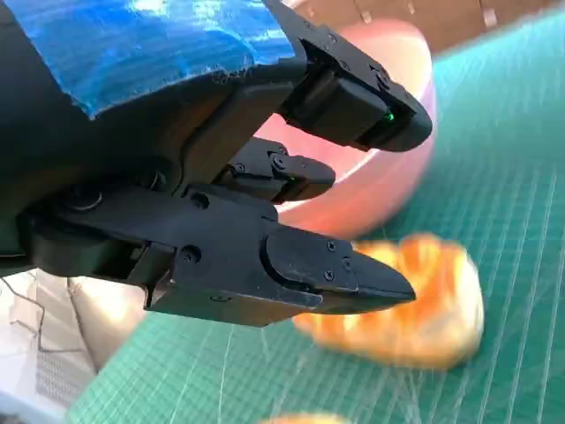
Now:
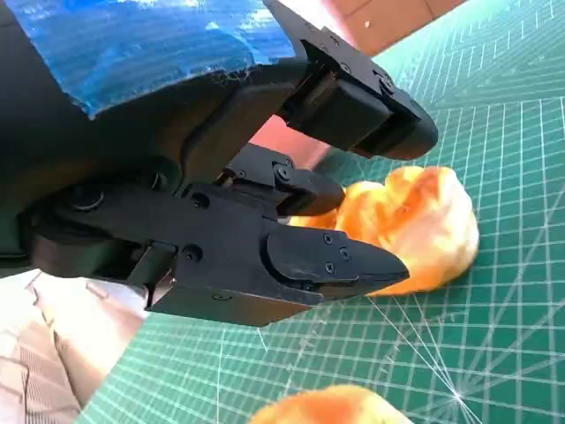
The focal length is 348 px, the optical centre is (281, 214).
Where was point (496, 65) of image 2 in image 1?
[524, 119]
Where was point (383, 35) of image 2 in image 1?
[427, 23]
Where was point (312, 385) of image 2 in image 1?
[301, 408]
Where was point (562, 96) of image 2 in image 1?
out of view
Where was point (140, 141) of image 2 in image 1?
on the gripper
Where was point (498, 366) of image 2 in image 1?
out of view
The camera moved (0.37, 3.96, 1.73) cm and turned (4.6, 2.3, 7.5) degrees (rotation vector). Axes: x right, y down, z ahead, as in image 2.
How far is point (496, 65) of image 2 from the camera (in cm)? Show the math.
Same point in image 1: (524, 119)
Lens distortion: small
With the camera's turn undone = (524, 119) rotated by (-4.6, -2.3, -7.5) degrees = (487, 122)
Shift in y = 122 − 65 = 57 px
Pixels from centre = 122 − 214 = -92 px
Depth = (focal length × move down − pixels from centre × move ahead) / shift = (348 × 3.96 − (-92) × 1.73) / 57 = (1378.08 − (-159.16)) / 57 = 1537.24 / 57 = 27.0 cm
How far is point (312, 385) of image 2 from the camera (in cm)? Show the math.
Same point in image 1: (301, 408)
Lens distortion: small
With the camera's turn undone = (301, 408) rotated by (-4.6, -2.3, -7.5) degrees = (316, 442)
Shift in y = 442 − 385 = 57 px
Pixels from centre = 442 − 214 = 228 px
Depth = (focal length × move down − pixels from centre × move ahead) / shift = (348 × 3.96 − 228 × 1.73) / 57 = (1378.08 − 394.44) / 57 = 983.64 / 57 = 17.3 cm
